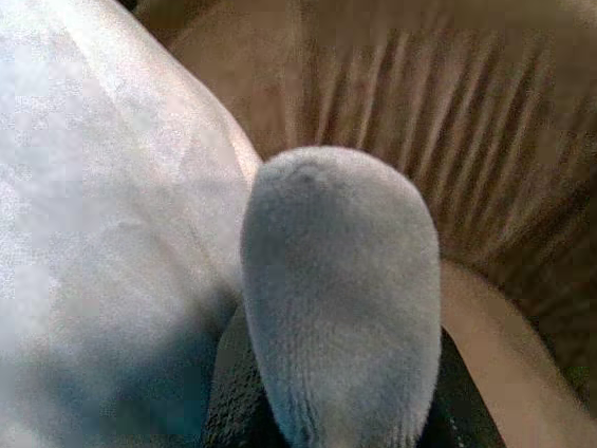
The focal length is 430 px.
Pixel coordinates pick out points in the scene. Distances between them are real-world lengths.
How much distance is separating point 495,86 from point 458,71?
50 mm

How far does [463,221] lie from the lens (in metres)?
0.621

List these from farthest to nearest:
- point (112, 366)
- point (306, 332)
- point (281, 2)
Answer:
point (281, 2) → point (112, 366) → point (306, 332)

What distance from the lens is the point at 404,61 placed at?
1.771 feet

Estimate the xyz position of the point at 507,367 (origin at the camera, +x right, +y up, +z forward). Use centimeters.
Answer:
(28.0, -19.2, 59.0)

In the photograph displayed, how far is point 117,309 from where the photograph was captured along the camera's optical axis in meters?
0.082

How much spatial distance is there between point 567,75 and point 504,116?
82 mm

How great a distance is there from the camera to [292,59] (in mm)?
523

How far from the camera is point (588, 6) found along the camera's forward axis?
528 mm

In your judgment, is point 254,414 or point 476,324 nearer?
point 254,414

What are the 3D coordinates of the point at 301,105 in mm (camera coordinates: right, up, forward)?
(4, 154, 553)

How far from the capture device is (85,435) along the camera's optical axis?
80mm

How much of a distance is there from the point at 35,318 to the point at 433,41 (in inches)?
21.98

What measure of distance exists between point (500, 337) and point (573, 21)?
0.419 meters

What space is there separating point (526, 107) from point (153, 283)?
0.576 meters

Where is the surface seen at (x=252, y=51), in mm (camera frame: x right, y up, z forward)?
(-55, 202, 494)

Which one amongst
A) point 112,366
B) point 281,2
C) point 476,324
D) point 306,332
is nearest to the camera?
point 306,332

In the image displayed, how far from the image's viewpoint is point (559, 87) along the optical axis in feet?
1.729

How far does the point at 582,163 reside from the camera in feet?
1.772

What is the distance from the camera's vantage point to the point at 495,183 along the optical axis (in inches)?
22.89

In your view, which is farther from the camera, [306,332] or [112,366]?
[112,366]

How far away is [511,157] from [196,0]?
43.8cm

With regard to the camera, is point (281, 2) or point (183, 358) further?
point (281, 2)
